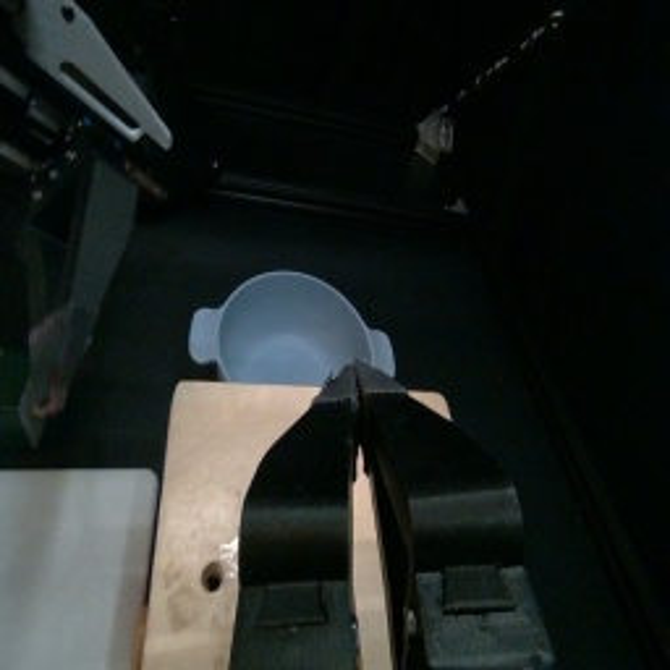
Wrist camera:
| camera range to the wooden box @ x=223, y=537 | 17.7 cm |
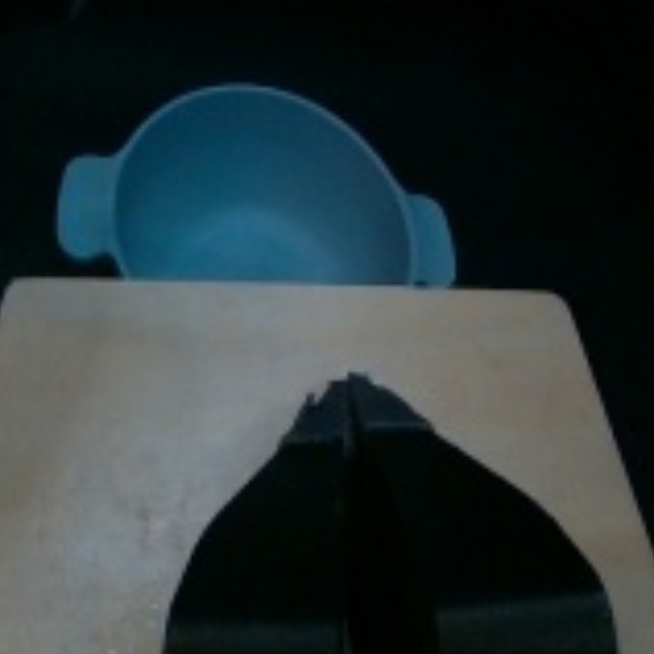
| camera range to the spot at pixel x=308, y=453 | 10.8 cm |
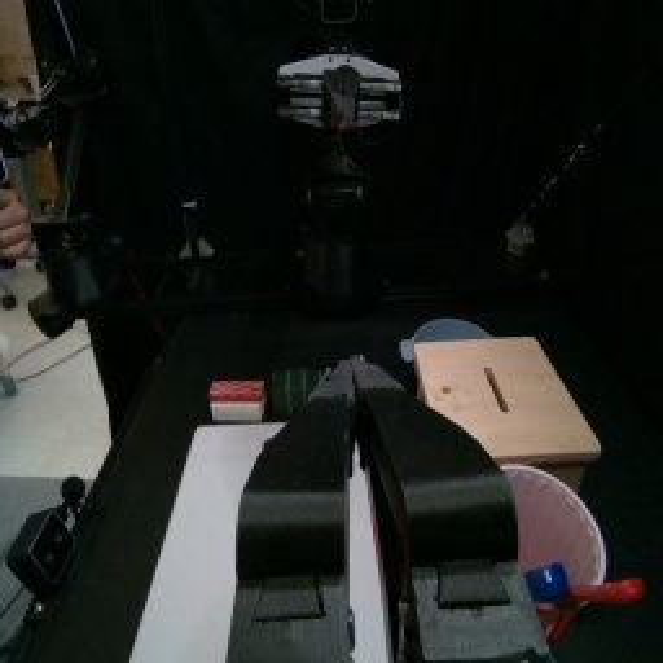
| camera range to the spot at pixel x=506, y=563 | 7.2 cm |
